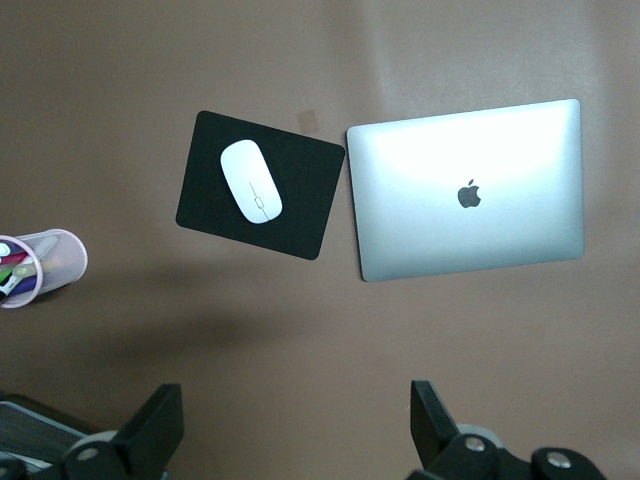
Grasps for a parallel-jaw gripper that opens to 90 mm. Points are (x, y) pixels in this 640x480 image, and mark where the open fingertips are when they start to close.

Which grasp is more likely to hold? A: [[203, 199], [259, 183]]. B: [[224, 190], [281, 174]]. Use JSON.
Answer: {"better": "B", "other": "finger_hits_object"}

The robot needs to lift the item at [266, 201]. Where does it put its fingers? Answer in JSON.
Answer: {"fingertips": [[227, 193], [278, 171]]}

